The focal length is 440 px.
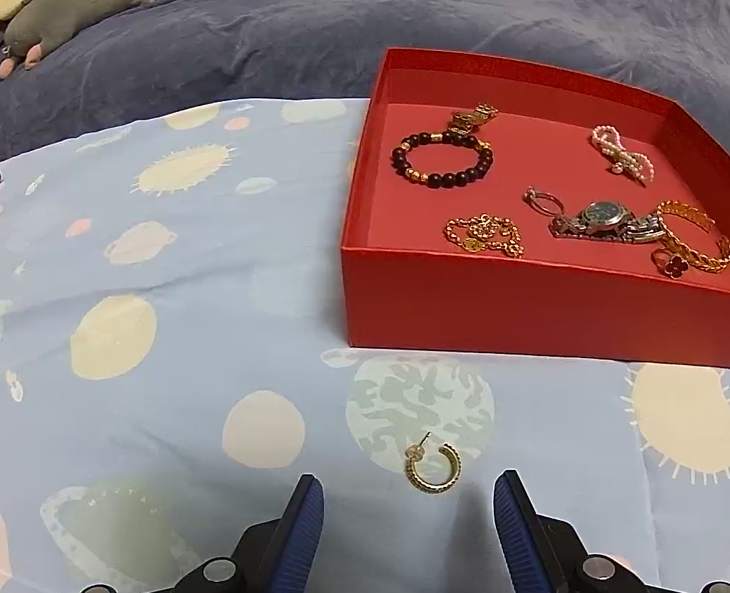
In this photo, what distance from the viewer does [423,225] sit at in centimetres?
21.7

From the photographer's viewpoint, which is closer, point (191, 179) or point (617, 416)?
point (617, 416)

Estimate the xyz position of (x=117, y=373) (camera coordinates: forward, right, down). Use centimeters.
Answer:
(15.9, -10.3, 2.7)

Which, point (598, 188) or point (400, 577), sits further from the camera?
point (598, 188)

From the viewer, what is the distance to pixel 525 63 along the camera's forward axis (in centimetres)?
28.4

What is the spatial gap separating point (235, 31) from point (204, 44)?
0.190 ft

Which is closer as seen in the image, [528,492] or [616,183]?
[528,492]

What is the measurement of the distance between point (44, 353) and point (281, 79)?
2.146 feet

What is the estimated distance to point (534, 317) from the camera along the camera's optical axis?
0.476 ft

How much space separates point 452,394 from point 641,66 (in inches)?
32.67

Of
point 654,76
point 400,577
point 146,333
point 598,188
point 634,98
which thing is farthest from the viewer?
point 654,76

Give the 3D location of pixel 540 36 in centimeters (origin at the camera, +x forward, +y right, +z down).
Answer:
(62.9, 28.3, -47.3)

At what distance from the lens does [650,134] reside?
30.1cm

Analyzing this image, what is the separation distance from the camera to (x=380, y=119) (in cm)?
26.6

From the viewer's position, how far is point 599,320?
0.469 feet

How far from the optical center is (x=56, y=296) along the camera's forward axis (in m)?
0.189

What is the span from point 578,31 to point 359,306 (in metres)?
0.818

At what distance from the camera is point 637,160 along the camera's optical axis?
0.848 feet

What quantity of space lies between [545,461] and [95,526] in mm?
161

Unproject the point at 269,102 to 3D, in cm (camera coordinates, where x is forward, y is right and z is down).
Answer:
(33.4, -8.1, -16.3)

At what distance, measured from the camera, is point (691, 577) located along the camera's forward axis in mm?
98

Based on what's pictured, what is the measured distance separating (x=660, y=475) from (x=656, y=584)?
4.3 centimetres

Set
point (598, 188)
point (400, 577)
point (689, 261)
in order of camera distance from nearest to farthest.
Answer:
point (400, 577) → point (689, 261) → point (598, 188)
